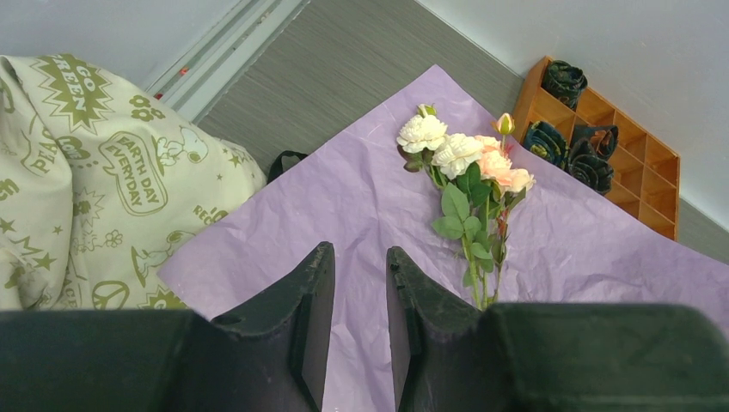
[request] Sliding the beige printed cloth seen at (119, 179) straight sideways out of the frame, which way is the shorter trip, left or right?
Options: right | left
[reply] left
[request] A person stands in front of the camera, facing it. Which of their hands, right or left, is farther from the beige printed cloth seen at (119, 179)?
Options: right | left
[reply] left
